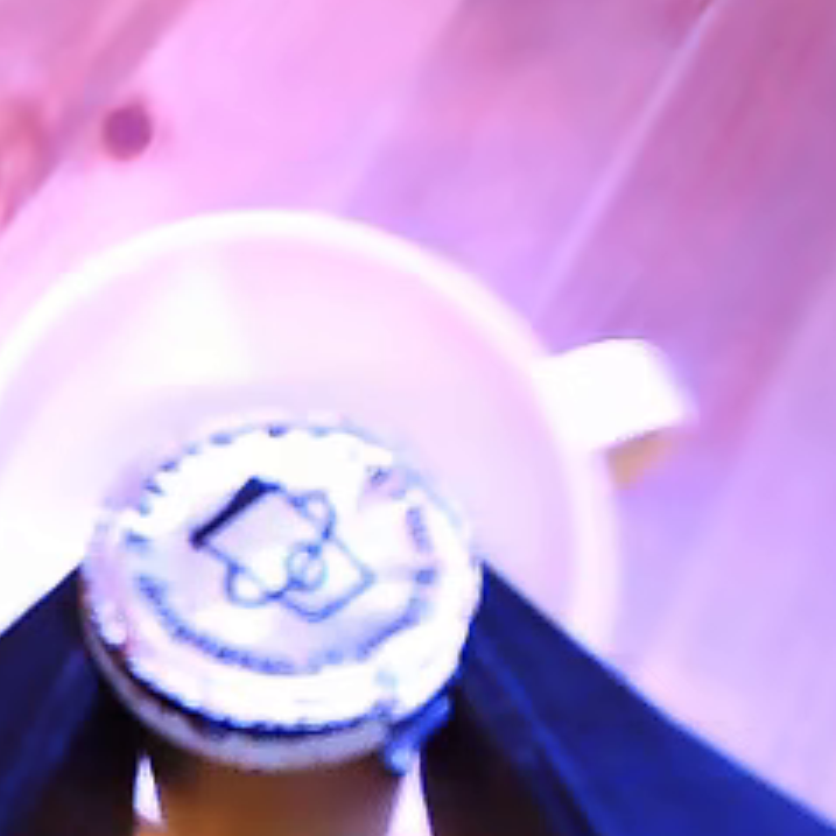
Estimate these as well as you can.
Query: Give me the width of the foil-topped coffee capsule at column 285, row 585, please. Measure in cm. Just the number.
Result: 2.4
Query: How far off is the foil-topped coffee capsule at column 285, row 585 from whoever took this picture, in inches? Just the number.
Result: 3.9
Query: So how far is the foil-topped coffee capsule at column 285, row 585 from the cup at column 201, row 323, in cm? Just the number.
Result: 13.2
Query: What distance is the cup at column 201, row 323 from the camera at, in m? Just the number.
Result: 0.231
